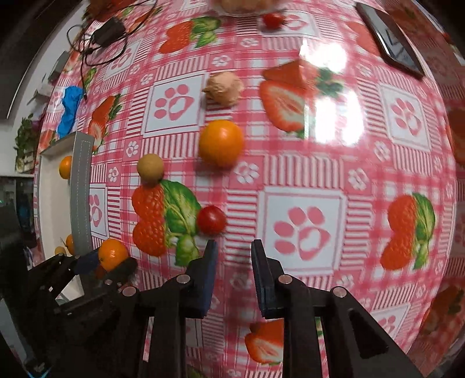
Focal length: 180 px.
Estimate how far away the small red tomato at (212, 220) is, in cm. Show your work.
Actual size: about 3.0 cm
Edges: (196, 220), (225, 220)
Apparent size = 225 - 196 = 29 px
Distance = focal length * actual size / apparent size = 180 * 3.0 / 29 = 18.6 cm
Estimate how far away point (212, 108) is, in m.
0.190
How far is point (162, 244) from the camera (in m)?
0.207
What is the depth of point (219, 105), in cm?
18.8
